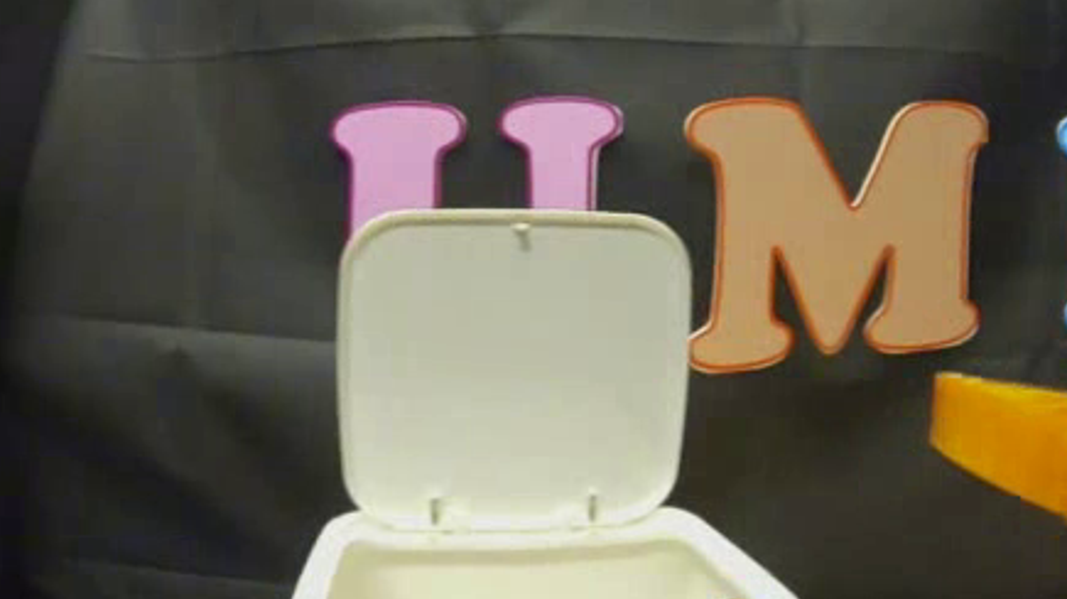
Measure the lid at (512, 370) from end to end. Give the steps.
Actual span ~ 19.2 cm
Opposite edges: (339, 370), (688, 370)
Span in the image = 688 - 339 = 349 px
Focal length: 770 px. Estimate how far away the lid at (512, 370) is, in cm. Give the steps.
Distance = focal length * actual span / span in the image = 770 * 19.2 / 349 = 42.4 cm
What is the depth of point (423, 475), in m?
0.41
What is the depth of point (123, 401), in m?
0.81
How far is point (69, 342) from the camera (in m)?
0.81
